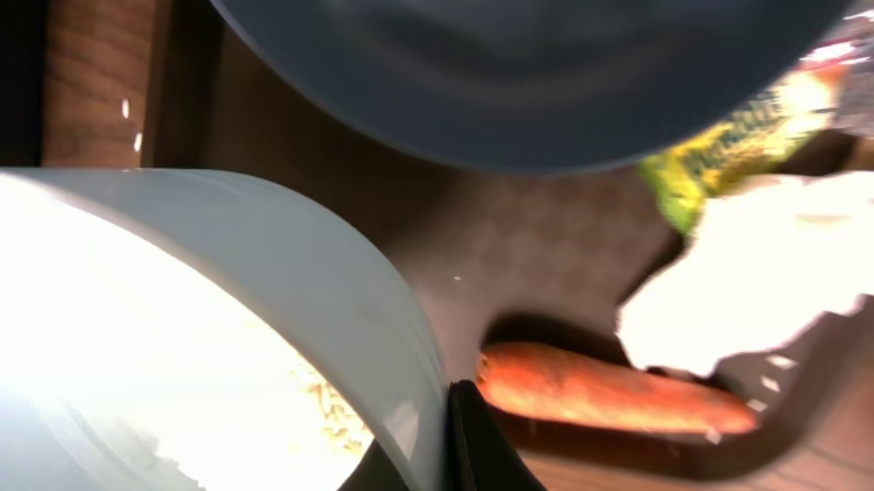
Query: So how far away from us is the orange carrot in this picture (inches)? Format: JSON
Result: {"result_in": 6.7}
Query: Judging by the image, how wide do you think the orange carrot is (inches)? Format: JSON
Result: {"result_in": 1.0}
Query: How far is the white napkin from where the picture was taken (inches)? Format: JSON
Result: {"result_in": 6.6}
